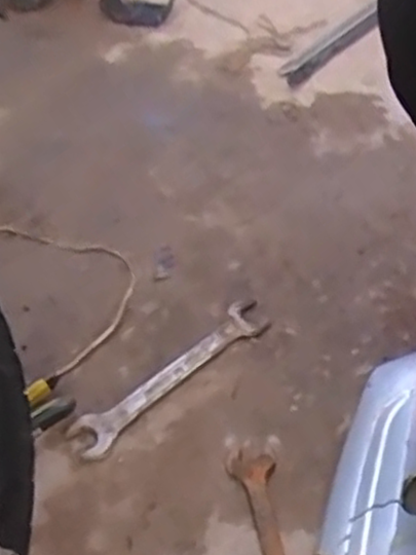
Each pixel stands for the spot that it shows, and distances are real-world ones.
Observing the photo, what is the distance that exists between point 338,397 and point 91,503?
22.9 cm

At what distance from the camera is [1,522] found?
0.482 metres

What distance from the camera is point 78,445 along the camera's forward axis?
2.158ft

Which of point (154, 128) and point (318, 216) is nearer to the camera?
point (318, 216)

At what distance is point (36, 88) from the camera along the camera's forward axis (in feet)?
3.572

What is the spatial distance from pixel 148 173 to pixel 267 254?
20.0cm

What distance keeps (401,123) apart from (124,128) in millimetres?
338

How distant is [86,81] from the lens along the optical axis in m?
1.074

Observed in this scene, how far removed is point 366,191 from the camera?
801mm

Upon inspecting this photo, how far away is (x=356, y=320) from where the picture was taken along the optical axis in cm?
69.7

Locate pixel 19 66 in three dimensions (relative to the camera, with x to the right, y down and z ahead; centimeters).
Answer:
(-26.9, -29.9, 115.7)

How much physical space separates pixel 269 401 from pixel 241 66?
536mm

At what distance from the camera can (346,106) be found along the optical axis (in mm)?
896

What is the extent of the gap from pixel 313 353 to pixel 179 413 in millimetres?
135

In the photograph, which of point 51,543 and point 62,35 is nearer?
point 51,543

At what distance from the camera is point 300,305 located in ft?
2.359

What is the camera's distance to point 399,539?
0.520 metres

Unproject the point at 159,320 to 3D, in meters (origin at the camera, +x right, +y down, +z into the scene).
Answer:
(-0.047, 0.043, 0.742)

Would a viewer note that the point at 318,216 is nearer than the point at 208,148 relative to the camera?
Yes

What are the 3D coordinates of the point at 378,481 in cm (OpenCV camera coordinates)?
(13.2, 15.8, 55.6)

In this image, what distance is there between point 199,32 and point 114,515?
73.6 cm

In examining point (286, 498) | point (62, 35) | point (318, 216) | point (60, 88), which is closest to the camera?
point (286, 498)

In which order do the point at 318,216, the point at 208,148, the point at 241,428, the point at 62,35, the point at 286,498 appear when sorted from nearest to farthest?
the point at 286,498
the point at 241,428
the point at 318,216
the point at 208,148
the point at 62,35
